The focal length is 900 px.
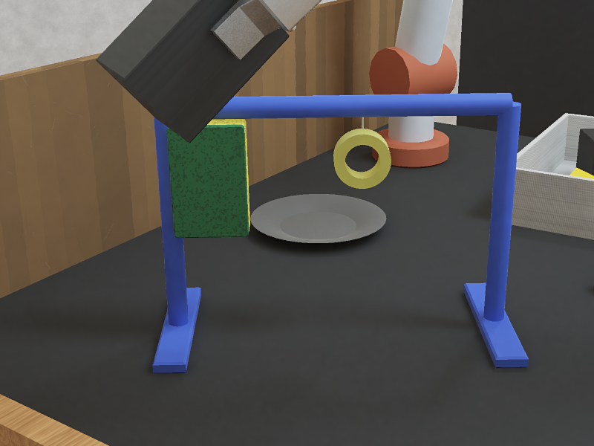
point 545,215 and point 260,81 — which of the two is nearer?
point 545,215

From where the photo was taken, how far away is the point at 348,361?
2.770 ft

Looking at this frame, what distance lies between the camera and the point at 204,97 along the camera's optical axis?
479 millimetres

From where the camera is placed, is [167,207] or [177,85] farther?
[167,207]

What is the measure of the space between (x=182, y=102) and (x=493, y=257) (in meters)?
0.474

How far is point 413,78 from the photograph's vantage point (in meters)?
1.321

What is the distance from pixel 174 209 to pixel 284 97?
5.61 inches

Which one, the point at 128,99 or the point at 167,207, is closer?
the point at 167,207

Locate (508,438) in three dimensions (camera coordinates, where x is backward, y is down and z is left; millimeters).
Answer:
(-728, 174, -171)

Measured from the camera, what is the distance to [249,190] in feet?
4.238

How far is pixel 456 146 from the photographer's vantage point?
4.854ft

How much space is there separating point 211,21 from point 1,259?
1.929ft

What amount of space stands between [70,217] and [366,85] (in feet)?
2.162

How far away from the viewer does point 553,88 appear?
175.8 cm

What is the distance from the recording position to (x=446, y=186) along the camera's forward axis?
130.0 centimetres

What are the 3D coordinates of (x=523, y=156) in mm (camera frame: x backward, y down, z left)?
(-1192, -88, -299)

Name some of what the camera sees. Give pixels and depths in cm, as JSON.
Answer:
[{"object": "box", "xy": [183, 62], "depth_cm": 46.8}, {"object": "sponge", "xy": [210, 181], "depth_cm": 81.5}, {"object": "plate", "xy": [318, 218], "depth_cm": 117.4}]

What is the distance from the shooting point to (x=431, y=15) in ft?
4.250
